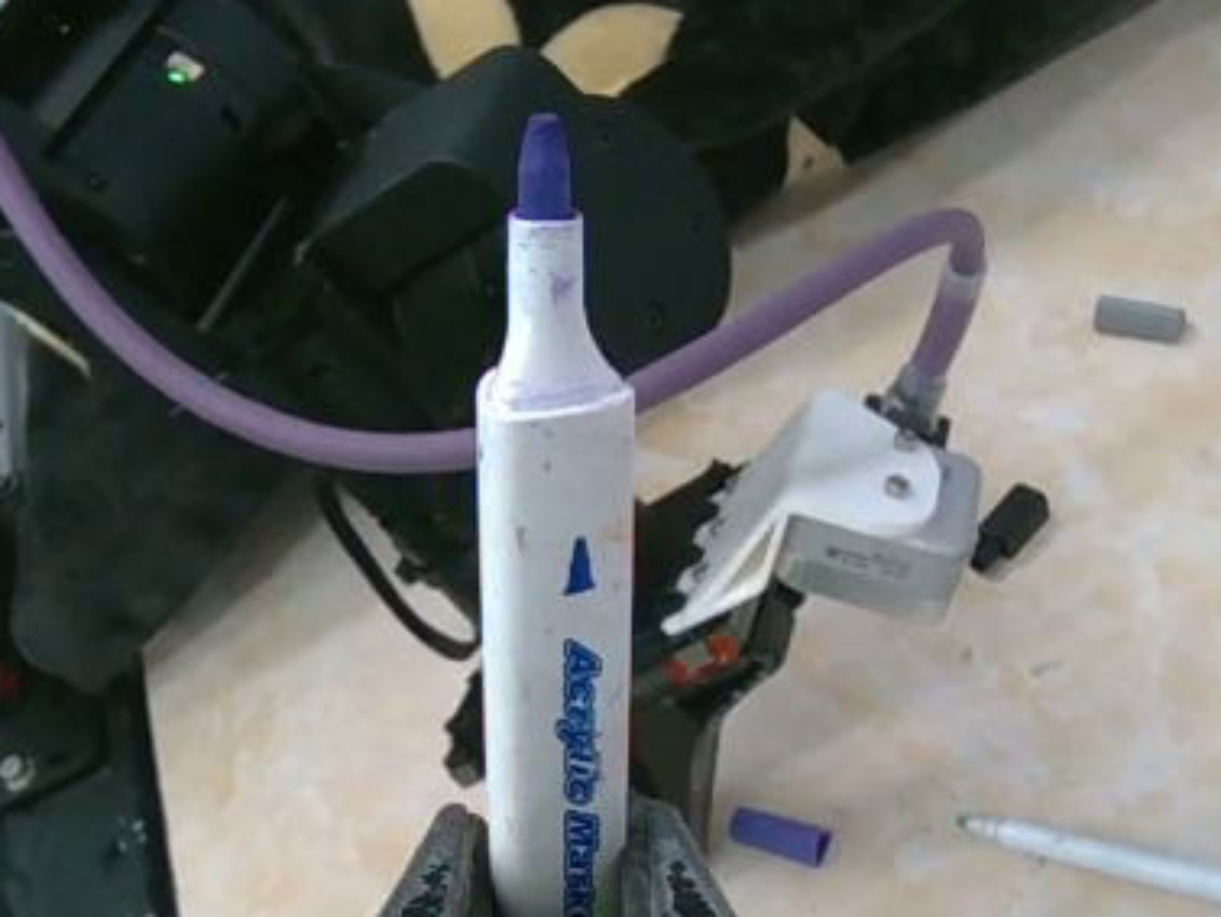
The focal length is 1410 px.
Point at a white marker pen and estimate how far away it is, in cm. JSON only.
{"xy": [555, 409], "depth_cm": 10.6}
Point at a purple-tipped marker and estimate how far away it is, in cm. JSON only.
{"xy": [545, 147], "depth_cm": 10.5}
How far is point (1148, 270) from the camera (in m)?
0.529
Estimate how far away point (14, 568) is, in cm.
57.0
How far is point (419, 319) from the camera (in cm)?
30.0
